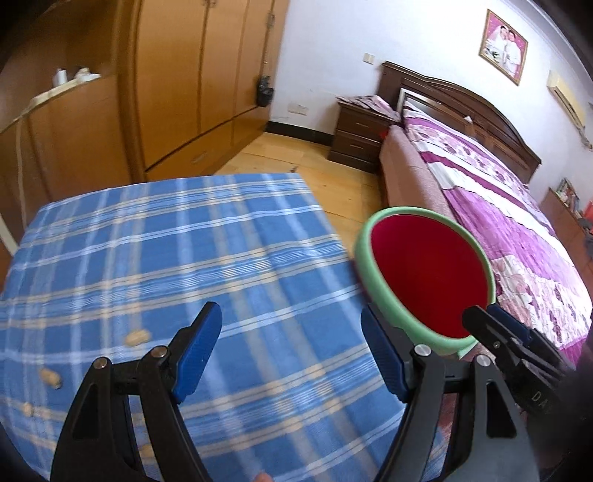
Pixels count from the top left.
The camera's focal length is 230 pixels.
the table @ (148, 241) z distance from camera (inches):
10
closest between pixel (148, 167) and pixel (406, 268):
pixel (406, 268)
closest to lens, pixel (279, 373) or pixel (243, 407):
pixel (243, 407)
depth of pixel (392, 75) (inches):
55
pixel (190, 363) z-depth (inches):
3
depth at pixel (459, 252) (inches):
13
